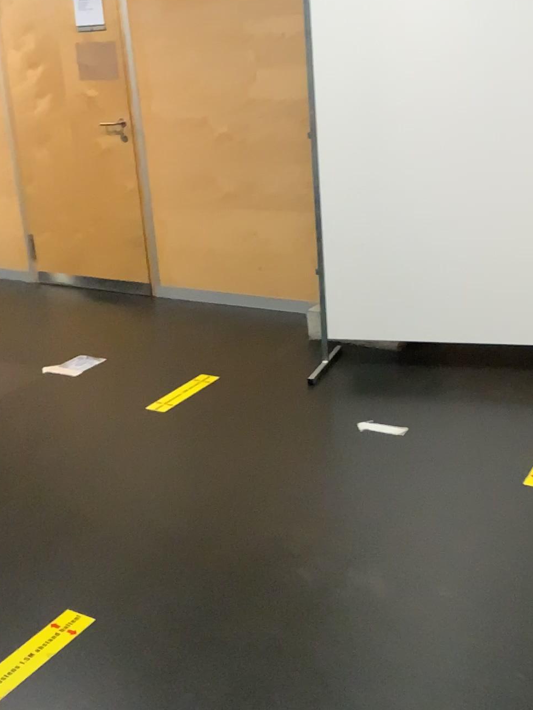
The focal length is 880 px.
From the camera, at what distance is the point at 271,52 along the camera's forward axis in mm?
4371

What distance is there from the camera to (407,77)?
3.42 meters

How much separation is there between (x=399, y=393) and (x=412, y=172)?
0.92 metres

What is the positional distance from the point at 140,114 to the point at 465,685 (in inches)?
148

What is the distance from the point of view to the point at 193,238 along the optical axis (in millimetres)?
4980

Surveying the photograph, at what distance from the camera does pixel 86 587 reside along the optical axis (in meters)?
2.51

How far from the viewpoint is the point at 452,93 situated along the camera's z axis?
339 centimetres

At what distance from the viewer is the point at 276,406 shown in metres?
3.59

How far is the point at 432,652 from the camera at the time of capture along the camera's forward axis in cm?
215

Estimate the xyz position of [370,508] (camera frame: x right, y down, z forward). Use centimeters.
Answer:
(33, 49, 280)

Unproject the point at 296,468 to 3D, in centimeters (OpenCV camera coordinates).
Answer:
(11, 39, 310)

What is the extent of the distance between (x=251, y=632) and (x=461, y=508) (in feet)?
2.70

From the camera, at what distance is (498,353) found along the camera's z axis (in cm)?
389

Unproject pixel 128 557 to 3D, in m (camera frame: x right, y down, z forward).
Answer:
(-0.40, 0.59, 2.63)

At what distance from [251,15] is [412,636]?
10.7 feet

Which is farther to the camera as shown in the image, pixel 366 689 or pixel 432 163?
pixel 432 163

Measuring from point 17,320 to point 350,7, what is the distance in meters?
2.56

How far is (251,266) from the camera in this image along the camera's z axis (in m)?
4.84

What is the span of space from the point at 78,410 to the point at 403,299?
1.45 m
